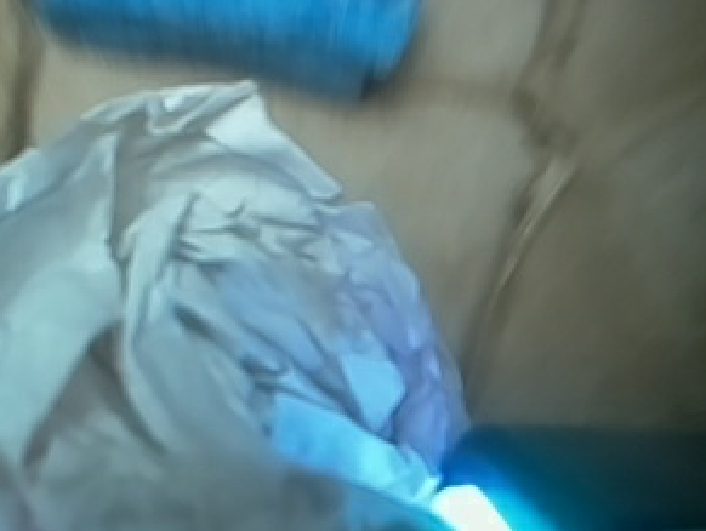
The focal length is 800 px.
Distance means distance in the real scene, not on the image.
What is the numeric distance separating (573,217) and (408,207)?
1.21 inches

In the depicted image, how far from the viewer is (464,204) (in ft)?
0.53

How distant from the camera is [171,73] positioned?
0.511 ft

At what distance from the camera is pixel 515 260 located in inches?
6.40

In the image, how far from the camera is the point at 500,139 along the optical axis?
0.523 feet

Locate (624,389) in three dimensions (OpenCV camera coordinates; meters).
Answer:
(0.052, 0.024, 0.165)

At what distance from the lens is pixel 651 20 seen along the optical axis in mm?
151

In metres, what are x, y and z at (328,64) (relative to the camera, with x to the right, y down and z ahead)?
(-0.004, -0.034, 0.138)

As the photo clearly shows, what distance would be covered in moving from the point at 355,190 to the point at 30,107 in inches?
2.71

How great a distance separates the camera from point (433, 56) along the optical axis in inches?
6.18

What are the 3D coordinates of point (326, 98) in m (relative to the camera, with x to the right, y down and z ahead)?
(-0.005, -0.033, 0.158)

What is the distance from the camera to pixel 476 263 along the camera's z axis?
0.537ft

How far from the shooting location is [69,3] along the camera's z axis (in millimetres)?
131

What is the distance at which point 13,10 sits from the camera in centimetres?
15.0
